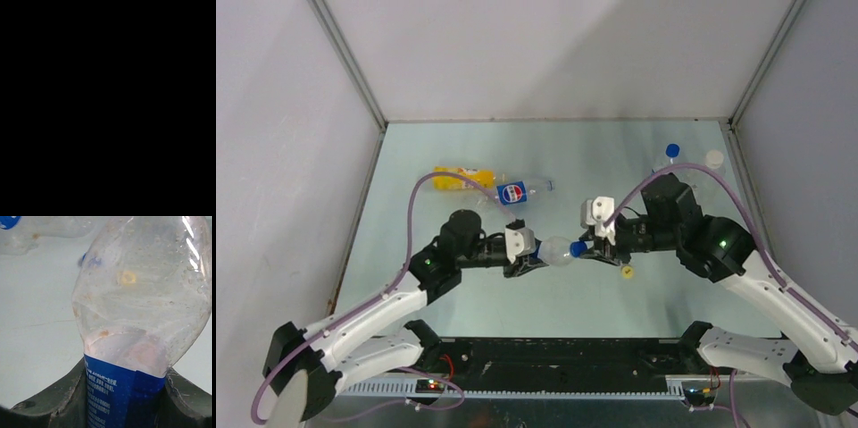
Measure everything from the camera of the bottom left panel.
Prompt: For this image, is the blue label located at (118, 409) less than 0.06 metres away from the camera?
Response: no

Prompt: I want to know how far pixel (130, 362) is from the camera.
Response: approximately 0.093 metres

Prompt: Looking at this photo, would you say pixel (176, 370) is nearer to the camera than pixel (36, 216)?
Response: yes

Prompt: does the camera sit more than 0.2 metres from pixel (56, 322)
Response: yes

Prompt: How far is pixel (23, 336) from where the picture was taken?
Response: approximately 0.405 metres

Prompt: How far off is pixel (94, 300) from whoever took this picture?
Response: approximately 0.100 metres

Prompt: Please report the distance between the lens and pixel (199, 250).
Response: approximately 0.089 metres

